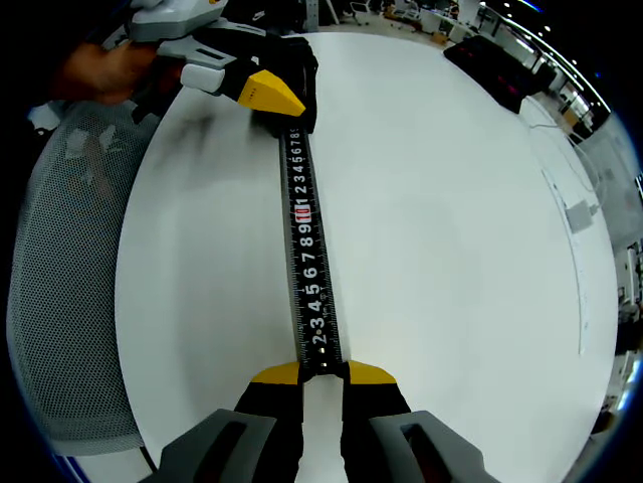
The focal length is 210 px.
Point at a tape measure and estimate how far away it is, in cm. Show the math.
Pixel: (308, 274)
Opposite edges: (286, 252), (324, 247)
Size in pixels = sqrt((324 - 286)^2 + (252 - 247)^2) = 38 px
Real size: about 2.3 cm
Depth = focal length * real size / size in pixels = 210 * 2.3 / 38 = 12.7 cm
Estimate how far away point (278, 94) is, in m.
0.12
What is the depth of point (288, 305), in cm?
13.4
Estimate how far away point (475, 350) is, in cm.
12.3
